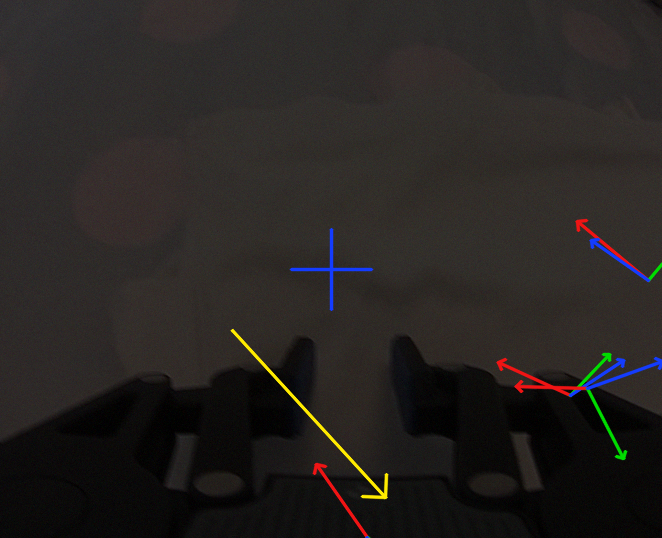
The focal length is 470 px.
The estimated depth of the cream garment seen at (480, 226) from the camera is 0.216 m.
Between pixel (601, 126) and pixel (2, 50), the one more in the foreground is pixel (601, 126).
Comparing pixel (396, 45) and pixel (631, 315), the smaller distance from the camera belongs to pixel (631, 315).
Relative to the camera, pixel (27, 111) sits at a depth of 0.255 m.
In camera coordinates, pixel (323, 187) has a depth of 0.219 m.
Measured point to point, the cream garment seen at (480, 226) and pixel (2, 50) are 0.376 m apart.
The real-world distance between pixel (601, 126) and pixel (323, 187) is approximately 0.174 m.
